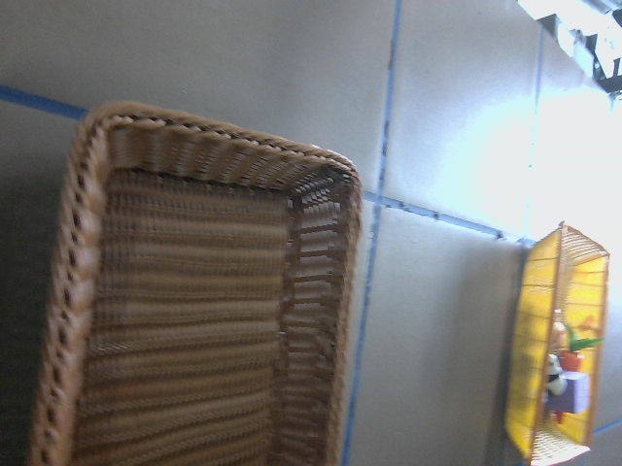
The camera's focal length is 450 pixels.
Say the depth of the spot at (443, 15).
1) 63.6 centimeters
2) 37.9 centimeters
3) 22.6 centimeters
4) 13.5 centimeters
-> 1) 63.6 centimeters
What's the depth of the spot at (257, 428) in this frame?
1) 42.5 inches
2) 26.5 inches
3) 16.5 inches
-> 3) 16.5 inches
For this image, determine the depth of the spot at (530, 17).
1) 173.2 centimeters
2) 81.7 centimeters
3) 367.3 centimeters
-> 2) 81.7 centimeters
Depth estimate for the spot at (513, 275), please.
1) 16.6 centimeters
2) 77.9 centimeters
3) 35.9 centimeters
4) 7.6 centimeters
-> 2) 77.9 centimeters
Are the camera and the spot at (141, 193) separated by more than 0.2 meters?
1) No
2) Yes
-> 2) Yes
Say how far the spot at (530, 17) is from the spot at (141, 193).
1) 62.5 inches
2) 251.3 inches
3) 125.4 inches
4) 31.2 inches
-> 4) 31.2 inches
